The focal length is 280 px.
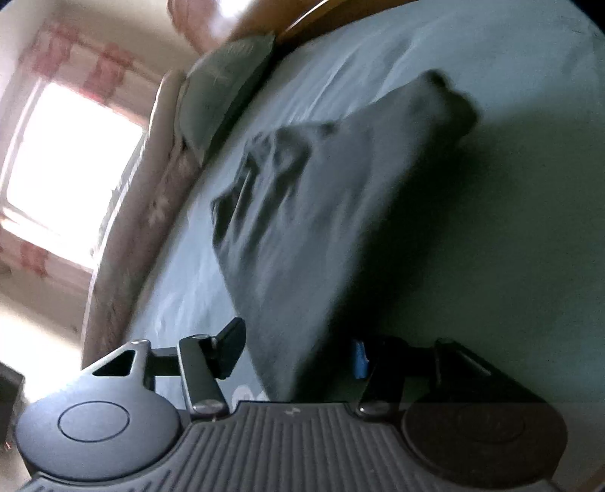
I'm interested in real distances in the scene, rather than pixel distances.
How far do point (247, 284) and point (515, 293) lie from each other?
0.528 ft

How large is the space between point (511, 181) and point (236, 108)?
779 millimetres

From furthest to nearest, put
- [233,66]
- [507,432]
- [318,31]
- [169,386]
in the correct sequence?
[233,66] → [318,31] → [169,386] → [507,432]

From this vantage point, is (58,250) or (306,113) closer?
(306,113)

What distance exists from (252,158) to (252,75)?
1.778ft

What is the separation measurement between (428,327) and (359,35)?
1.336ft

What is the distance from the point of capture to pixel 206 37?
0.918 m

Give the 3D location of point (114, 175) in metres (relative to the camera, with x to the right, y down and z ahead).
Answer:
(-1.672, -0.791, 2.135)

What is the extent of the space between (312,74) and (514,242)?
16.15 inches

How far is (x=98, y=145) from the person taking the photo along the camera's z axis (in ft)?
6.410

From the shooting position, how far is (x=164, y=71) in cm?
174.7

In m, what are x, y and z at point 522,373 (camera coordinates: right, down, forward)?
(0.077, 0.038, 0.066)

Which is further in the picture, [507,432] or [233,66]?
[233,66]

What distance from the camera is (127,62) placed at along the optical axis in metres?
1.579

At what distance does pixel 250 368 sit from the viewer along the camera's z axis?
0.637 ft

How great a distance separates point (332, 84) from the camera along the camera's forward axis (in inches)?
11.36

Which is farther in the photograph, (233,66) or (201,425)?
(233,66)

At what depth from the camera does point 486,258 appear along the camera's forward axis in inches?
3.67

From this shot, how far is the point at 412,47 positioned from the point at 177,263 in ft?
1.783

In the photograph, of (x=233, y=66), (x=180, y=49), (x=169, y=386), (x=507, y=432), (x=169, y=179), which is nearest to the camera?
(x=507, y=432)

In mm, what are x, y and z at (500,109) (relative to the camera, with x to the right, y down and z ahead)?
(107, -79, 101)

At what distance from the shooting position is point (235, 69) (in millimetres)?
649

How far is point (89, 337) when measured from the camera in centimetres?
101.3
